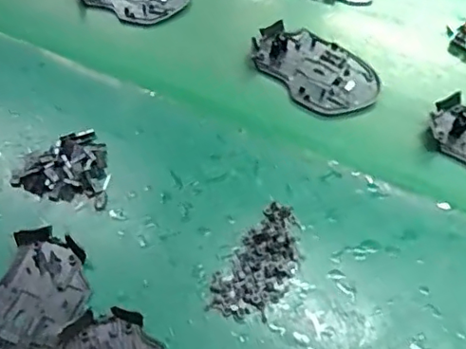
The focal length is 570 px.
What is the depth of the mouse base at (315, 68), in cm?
51.5
